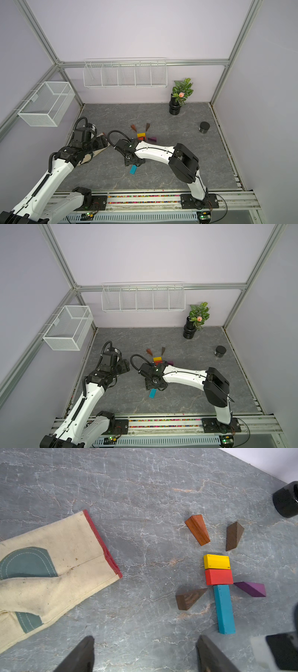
Checking: how far is the brown wedge @ x=190, y=599 from my camera right now? Reply in plain English.
Somewhere near 27.3 centimeters.

Please estimate how far the yellow block @ x=216, y=562 lies from the brown wedge @ x=190, y=599. Reply in plain English.
I'd say 11.3 centimeters.

Work out which of point x=269, y=571 and the glove @ x=20, y=589 is closer to the camera. Reply in plain English.
That would be the glove @ x=20, y=589.

